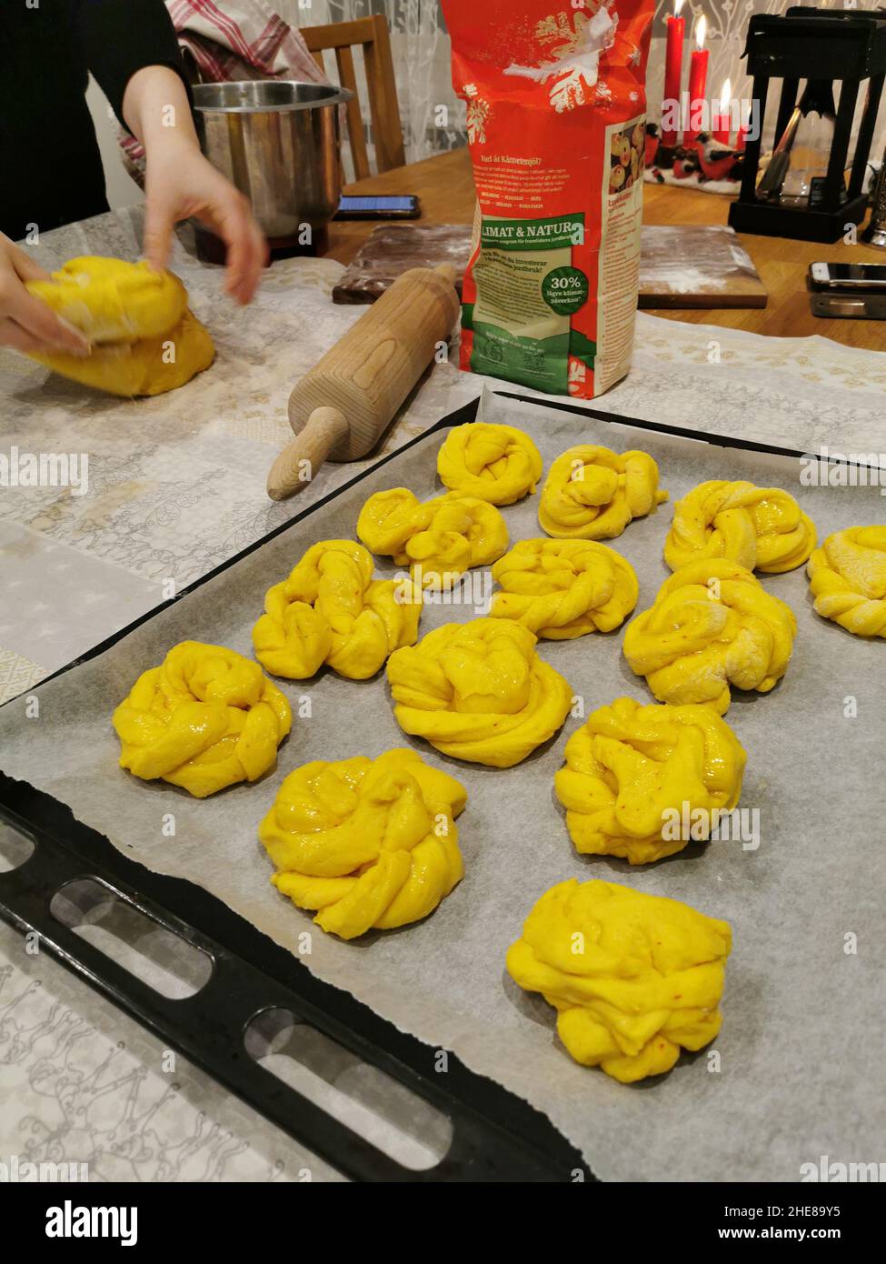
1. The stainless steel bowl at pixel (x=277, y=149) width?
0.20 m
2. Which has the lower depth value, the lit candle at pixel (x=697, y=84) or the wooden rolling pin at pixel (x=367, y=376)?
The wooden rolling pin
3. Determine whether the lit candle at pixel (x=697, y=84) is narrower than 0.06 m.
Yes
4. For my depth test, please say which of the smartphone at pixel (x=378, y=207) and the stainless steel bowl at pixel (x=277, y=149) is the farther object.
The smartphone
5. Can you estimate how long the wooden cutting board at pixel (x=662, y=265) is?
0.47 m
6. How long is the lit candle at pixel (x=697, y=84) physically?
0.19 m
